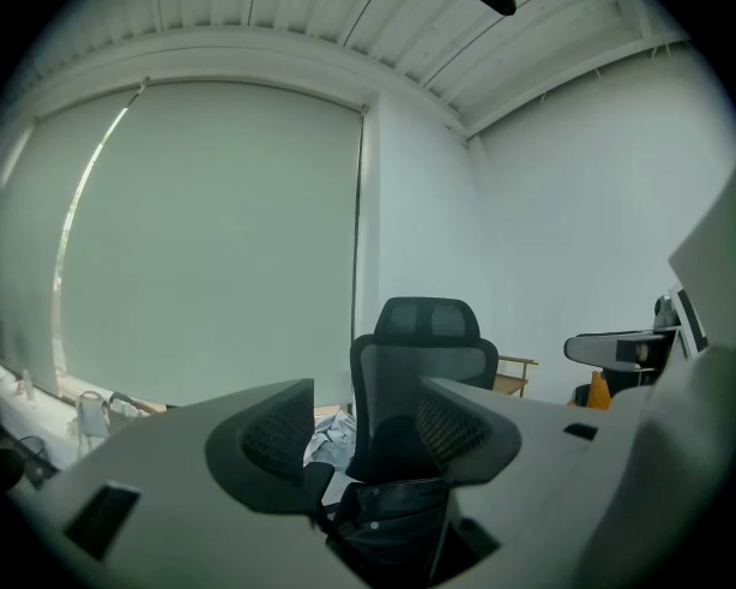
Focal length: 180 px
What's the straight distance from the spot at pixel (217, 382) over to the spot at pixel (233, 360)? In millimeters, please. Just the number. 127
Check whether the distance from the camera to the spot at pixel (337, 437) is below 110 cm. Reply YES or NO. YES.
